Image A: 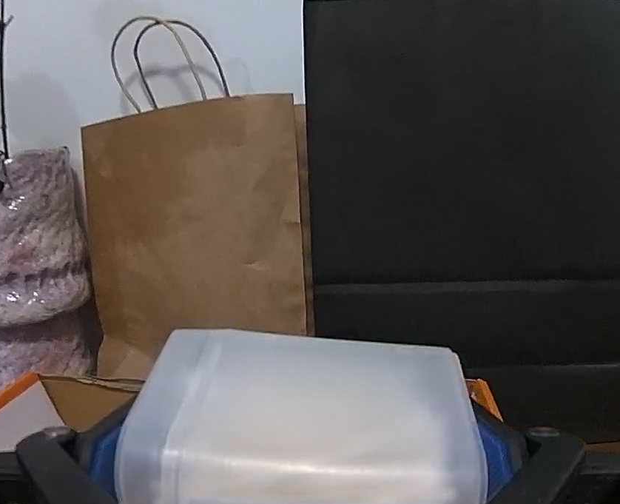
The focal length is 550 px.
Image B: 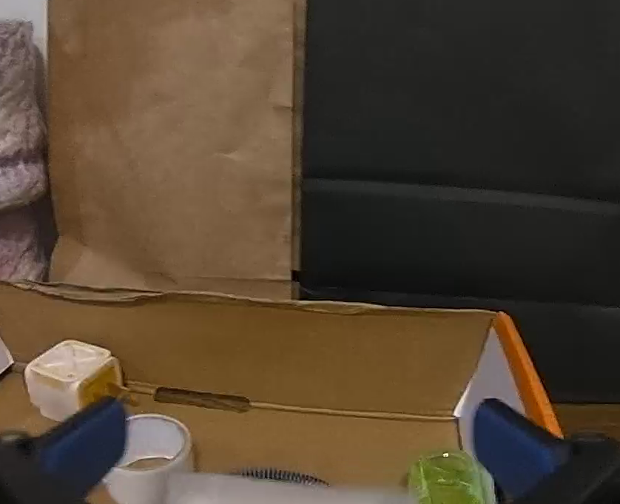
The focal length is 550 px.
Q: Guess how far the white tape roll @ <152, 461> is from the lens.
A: about 23.6 centimetres
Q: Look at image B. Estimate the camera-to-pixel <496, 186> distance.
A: about 28.6 centimetres
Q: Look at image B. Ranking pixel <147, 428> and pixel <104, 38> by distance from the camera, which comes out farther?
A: pixel <104, 38>
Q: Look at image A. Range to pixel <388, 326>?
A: about 37.5 centimetres
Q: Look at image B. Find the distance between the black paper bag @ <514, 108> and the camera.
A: about 27.2 centimetres
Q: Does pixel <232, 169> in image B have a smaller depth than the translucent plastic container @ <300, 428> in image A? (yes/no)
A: no
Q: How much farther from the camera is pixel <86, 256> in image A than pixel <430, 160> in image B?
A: 19.3 centimetres
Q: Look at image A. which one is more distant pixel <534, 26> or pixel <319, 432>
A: pixel <534, 26>
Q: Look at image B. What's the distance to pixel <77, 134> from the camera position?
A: about 38.1 centimetres
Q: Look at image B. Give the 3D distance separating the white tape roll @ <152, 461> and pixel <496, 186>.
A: about 22.5 centimetres
